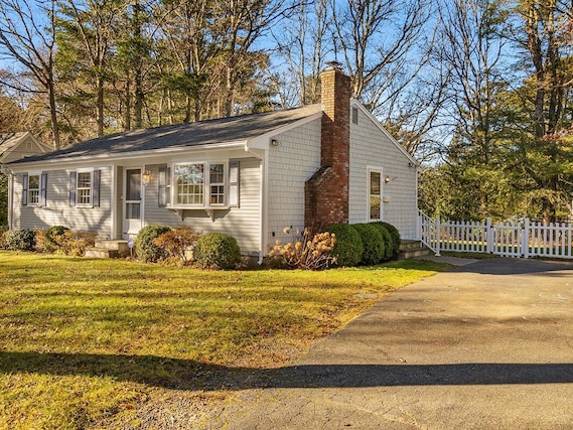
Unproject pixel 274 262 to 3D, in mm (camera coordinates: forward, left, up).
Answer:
(10568, 287, -1129)

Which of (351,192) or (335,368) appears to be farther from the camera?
(351,192)

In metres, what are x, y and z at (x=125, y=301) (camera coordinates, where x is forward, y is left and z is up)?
(6.59, 2.38, -1.28)

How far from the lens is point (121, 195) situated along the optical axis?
1383 cm

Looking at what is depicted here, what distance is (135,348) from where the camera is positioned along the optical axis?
4.55 m

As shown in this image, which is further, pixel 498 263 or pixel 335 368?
pixel 498 263

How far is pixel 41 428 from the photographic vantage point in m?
3.06

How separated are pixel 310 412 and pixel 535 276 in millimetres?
8409

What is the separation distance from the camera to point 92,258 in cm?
1224

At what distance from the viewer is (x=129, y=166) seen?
1364cm

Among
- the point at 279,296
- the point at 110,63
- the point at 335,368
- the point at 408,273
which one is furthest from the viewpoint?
the point at 110,63

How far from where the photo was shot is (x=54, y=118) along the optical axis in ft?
70.6

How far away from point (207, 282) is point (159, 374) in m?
4.44

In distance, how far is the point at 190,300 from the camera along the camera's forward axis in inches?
263

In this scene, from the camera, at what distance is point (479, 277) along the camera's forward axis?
952cm

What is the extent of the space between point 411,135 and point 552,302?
1940 centimetres

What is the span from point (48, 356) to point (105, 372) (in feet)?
2.54

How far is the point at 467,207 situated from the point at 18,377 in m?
18.2

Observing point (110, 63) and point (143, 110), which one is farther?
point (143, 110)

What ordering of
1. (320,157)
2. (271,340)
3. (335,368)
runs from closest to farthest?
1. (335,368)
2. (271,340)
3. (320,157)

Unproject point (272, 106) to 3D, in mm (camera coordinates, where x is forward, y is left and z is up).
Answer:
(25124, 796, 6169)

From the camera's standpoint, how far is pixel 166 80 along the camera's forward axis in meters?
20.4

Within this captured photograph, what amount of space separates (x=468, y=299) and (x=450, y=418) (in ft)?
14.7
